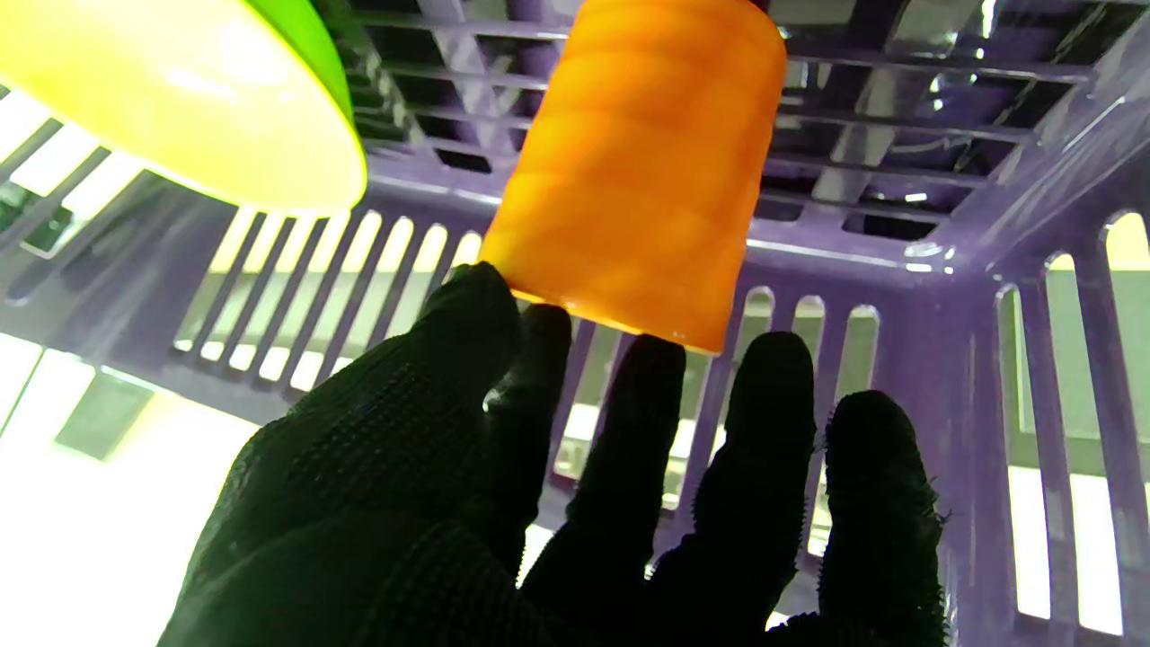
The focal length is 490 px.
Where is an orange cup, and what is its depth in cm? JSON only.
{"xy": [638, 171], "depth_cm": 11.5}
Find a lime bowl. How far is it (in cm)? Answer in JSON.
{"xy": [181, 100], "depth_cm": 20.3}
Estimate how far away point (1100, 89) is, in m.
0.119
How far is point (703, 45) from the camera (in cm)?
11.7
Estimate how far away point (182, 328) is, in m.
0.266
